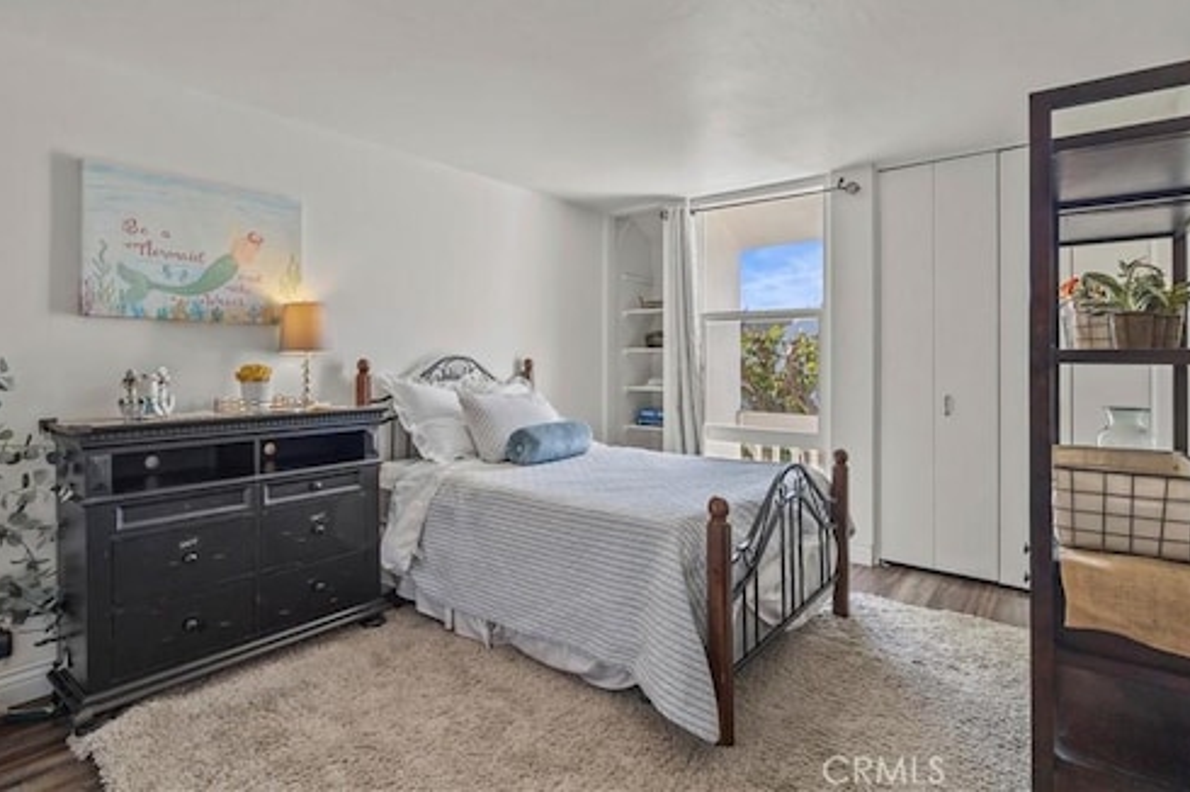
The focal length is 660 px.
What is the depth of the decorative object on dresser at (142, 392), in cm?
268.0
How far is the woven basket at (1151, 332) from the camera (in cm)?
136.5
